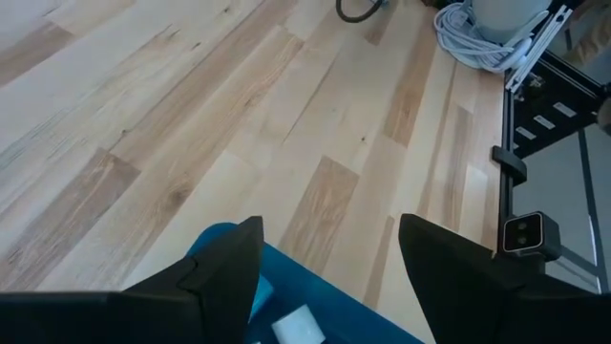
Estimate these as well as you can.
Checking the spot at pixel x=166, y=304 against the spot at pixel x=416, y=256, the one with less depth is the spot at pixel x=166, y=304.
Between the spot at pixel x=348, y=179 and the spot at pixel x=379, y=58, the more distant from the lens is the spot at pixel x=379, y=58.
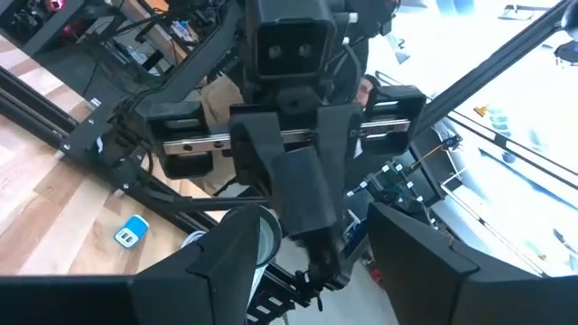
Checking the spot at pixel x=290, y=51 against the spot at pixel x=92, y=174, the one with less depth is the spot at pixel x=290, y=51.
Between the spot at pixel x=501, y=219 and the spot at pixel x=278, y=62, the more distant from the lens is the spot at pixel x=501, y=219.
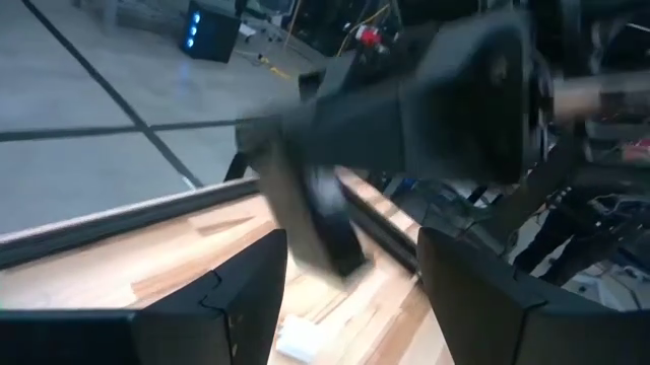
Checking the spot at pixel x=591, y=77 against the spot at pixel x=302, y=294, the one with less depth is the spot at pixel x=591, y=77.
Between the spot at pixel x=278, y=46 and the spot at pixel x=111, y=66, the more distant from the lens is the spot at pixel x=278, y=46.
